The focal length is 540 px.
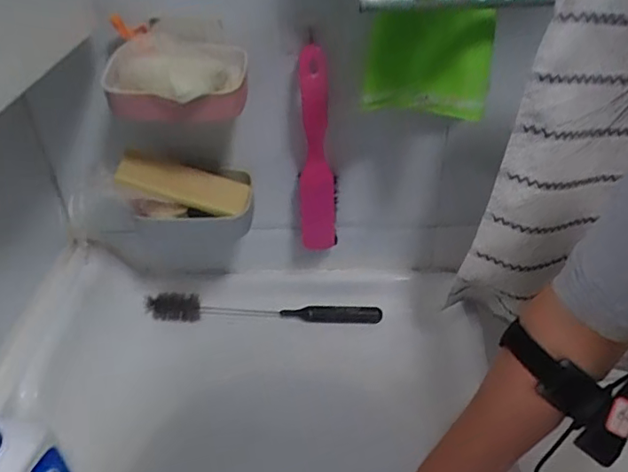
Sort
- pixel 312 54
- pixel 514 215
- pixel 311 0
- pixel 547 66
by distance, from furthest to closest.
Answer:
pixel 311 0 > pixel 312 54 > pixel 514 215 > pixel 547 66

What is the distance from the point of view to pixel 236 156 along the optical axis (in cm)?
58.7

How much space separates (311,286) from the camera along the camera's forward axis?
68.4cm

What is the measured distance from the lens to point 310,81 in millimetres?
540

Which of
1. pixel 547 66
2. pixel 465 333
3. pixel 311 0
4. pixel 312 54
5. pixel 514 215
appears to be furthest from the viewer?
pixel 465 333

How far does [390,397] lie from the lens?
25.70 inches

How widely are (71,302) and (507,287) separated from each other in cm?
48.3

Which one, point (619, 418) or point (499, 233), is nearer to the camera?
point (619, 418)

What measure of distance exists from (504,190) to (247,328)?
0.361m

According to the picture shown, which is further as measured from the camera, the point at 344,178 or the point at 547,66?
the point at 344,178

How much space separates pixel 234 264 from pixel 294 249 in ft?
0.263

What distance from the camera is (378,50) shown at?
465 millimetres

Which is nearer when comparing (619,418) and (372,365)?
(619,418)

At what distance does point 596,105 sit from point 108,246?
0.554 metres

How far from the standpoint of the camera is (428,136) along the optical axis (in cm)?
60.2

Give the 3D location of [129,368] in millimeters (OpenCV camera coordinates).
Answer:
(-217, 156, 636)

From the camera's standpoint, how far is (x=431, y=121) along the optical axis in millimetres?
591

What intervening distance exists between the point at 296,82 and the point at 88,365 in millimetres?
395

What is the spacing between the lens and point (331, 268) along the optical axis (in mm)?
703

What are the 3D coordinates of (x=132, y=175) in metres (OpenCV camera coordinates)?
(-0.182, -0.061, 0.545)

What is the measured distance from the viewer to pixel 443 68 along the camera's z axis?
472 millimetres

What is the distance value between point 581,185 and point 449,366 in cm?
27.5

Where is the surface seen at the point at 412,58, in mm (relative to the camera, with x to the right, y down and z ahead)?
(89, -160, 488)
